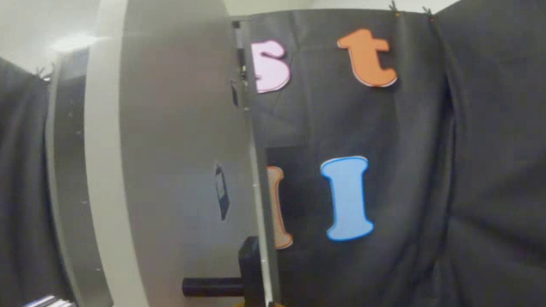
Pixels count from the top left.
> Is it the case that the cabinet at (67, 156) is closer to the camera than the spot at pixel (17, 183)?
yep
